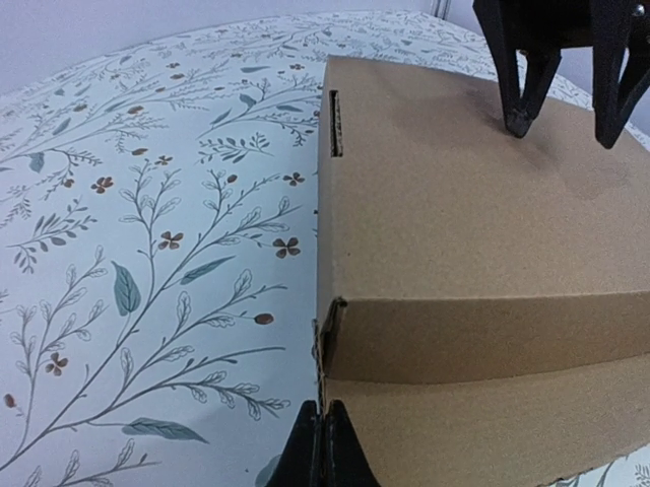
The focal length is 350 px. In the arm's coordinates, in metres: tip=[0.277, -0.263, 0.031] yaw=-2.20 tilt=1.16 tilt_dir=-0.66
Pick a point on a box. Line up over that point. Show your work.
Box: pixel (483, 254)
Spot straight below the gripper: (316, 433)
Gap right in the picture ≈ 0.048 m
Gap up in the picture ≈ 0.041 m
Picture right, in the arm's axes = (cos(yaw), sin(yaw)) = (cos(-2.20), sin(-2.20)) = (-0.589, -0.808)
Picture up, in the arm's axes = (-sin(yaw), cos(yaw)) = (0.808, -0.589)
Move = gap right × picture right + gap up × picture up = 0.048 × (-0.589, -0.808) + 0.041 × (0.808, -0.589) = (0.005, -0.063) m
Goal = tip + move = (0.277, -0.263) + (0.005, -0.063) = (0.282, -0.326) m
Length of the move = √(0.005² + (-0.063)²) = 0.063 m
Already lined up (within 0.02 m)? 0.063 ≥ 0.02, so no
